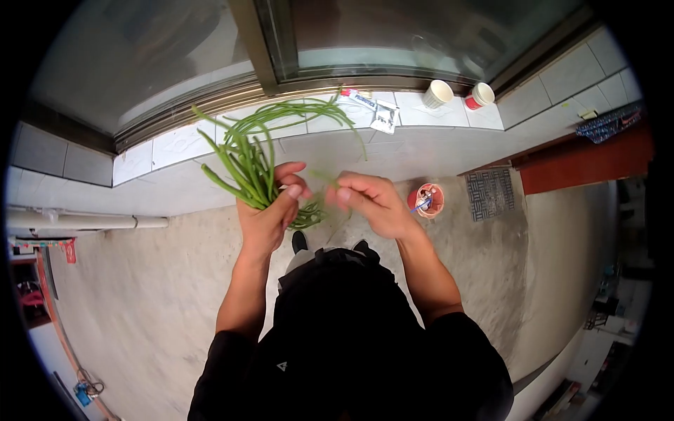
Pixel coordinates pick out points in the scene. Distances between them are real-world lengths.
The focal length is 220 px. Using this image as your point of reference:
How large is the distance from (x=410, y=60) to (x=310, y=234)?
1265 mm

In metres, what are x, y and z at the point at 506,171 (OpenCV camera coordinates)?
(1.765, -0.408, 1.667)

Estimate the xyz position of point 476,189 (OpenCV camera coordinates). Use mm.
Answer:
(1276, -189, 1641)

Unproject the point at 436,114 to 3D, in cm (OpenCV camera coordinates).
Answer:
(30.4, -28.5, 54.5)

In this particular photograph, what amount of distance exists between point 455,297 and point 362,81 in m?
0.573

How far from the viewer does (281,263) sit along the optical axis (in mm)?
1398

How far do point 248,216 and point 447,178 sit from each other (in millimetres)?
1671

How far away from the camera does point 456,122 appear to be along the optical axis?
55.4cm

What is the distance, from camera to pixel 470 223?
1622 mm

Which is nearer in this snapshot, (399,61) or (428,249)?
(428,249)

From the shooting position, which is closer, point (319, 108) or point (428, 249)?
point (428, 249)

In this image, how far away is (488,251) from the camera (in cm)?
163.8

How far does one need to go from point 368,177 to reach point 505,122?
712 mm

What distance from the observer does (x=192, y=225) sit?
1.578 m

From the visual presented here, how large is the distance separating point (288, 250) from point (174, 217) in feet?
3.617

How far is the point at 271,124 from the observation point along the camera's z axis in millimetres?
515

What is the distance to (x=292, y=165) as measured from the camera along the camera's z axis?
26.2 centimetres

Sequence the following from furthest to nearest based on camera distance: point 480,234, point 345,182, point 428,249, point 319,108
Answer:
point 480,234, point 319,108, point 428,249, point 345,182

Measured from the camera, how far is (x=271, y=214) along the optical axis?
25.5 centimetres

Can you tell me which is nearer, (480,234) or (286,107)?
(286,107)

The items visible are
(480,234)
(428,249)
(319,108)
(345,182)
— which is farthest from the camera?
(480,234)

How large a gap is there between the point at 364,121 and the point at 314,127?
12.9 centimetres

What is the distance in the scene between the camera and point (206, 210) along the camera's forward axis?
1673mm
